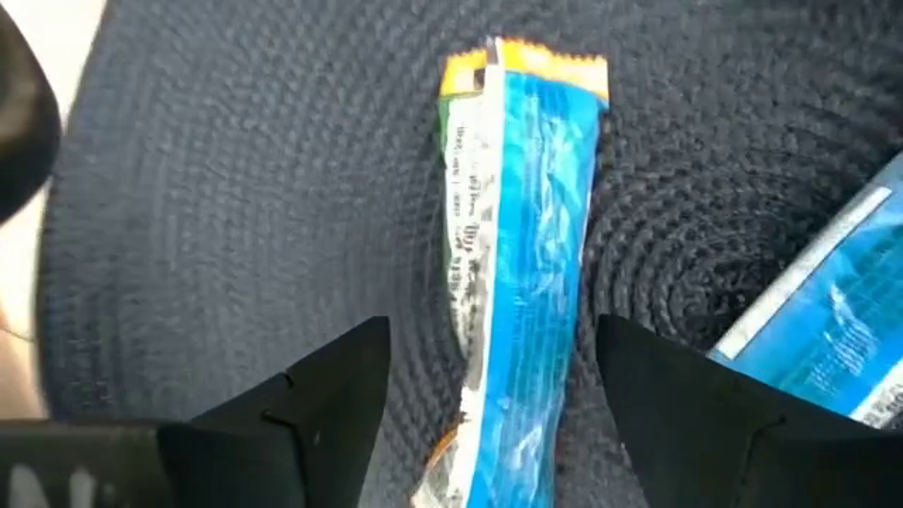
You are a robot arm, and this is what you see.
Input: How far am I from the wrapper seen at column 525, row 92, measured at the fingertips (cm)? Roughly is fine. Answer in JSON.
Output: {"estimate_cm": 6}
